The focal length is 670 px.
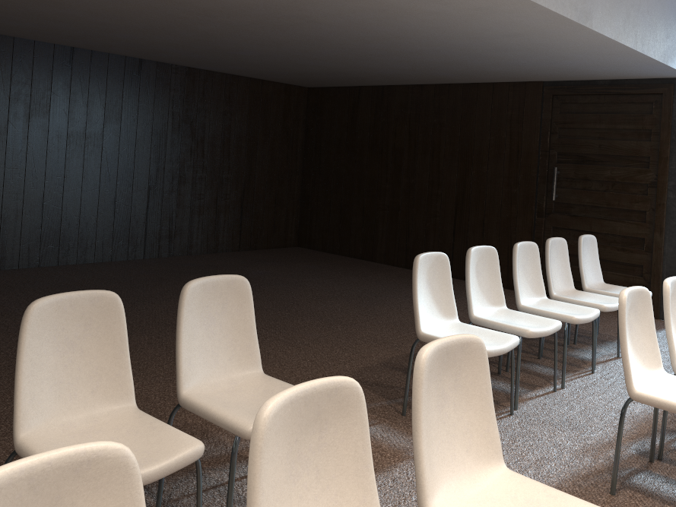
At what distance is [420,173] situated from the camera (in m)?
8.70

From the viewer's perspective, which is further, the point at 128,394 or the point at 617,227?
the point at 617,227

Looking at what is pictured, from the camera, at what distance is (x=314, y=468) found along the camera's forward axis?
5.54 feet

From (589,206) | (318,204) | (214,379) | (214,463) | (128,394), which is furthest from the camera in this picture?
(318,204)

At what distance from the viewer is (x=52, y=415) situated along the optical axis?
2371 millimetres

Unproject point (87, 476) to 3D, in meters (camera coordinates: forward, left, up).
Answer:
(1.27, 0.44, -0.39)

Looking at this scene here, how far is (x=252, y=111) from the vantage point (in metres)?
9.29

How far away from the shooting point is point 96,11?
5104mm

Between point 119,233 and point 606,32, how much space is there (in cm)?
590

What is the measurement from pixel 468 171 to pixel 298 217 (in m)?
3.07

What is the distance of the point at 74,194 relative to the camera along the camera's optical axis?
7.62 meters

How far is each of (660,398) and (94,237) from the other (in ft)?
21.4

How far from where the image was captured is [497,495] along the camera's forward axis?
2.13 m

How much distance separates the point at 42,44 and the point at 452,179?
5.02m

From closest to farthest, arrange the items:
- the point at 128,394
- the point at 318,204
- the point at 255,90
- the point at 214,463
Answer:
1. the point at 128,394
2. the point at 214,463
3. the point at 255,90
4. the point at 318,204

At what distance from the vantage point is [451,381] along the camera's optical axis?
85.6 inches

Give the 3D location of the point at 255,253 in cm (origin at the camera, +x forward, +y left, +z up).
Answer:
(944, 116, 1)

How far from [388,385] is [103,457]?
3258 mm

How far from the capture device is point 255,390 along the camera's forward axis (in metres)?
2.86

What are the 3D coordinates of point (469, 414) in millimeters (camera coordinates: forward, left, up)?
(2222, -421, -507)

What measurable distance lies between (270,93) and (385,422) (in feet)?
21.7

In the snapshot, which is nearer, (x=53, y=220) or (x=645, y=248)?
(x=645, y=248)

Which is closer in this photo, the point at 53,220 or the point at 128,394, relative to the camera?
the point at 128,394
